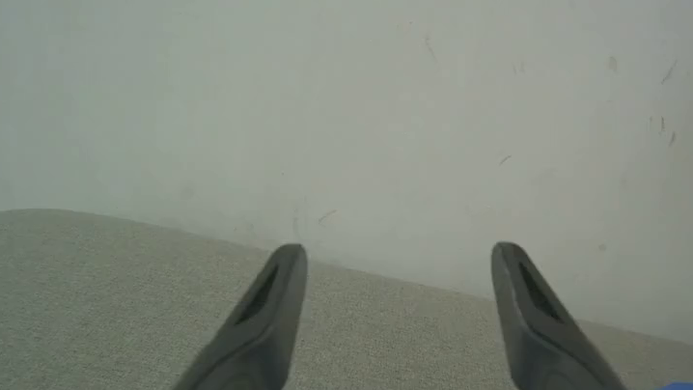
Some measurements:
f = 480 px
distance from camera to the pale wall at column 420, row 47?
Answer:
about 20.0 inches
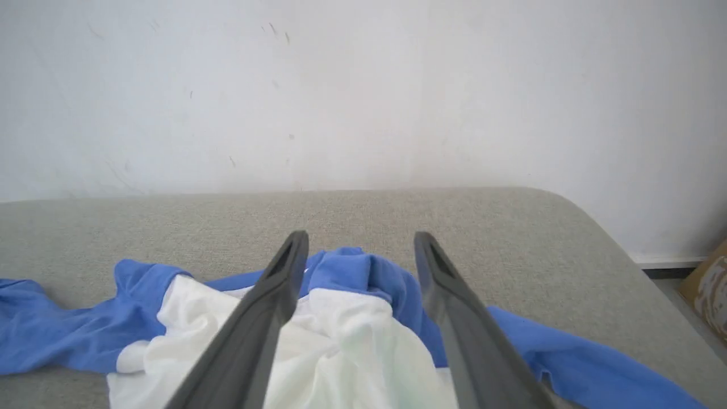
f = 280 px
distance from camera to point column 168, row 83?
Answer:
about 17.2 inches
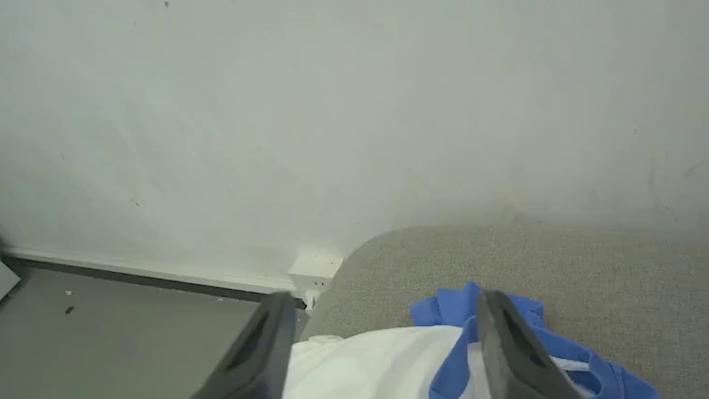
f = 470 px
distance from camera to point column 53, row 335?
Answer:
about 43.0 inches
